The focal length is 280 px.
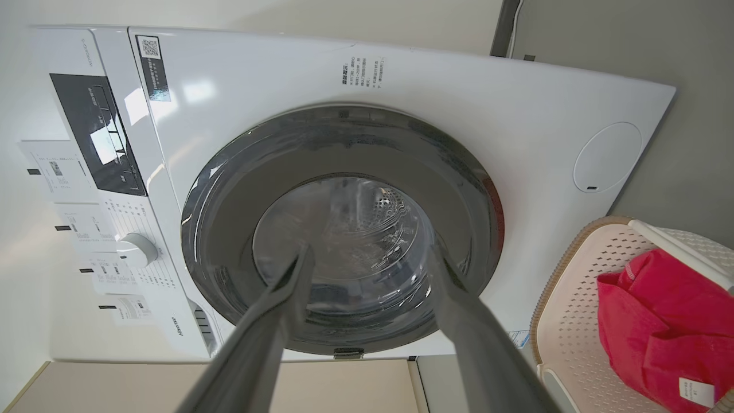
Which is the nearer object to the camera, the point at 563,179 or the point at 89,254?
the point at 563,179

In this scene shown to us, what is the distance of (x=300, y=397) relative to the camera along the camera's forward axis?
3.087 feet

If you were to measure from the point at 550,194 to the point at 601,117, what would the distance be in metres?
0.104

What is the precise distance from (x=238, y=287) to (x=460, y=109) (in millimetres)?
383

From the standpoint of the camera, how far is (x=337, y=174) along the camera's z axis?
315 millimetres

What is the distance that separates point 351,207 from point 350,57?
0.209 metres

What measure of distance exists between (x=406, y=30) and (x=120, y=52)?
484 mm

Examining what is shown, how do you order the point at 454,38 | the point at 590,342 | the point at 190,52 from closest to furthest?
the point at 190,52 < the point at 590,342 < the point at 454,38

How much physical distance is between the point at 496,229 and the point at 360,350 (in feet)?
1.118

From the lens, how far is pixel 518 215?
1.226ft

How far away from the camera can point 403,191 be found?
0.327 meters

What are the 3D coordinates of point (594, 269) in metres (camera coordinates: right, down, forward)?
(0.293, 0.081, 0.354)

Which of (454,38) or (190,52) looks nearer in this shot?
(190,52)

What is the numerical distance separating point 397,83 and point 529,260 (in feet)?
1.080

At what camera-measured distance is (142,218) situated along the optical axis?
1.157ft

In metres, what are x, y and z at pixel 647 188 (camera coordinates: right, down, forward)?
(0.370, -0.024, 0.356)

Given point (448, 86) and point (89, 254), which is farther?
point (89, 254)

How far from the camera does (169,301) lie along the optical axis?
0.422m

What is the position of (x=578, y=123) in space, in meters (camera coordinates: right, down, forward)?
(0.243, -0.096, 0.316)

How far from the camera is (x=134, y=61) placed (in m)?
0.273

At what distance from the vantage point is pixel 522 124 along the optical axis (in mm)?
313

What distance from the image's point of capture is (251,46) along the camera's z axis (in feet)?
0.878

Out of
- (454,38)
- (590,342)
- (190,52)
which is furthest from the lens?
(454,38)
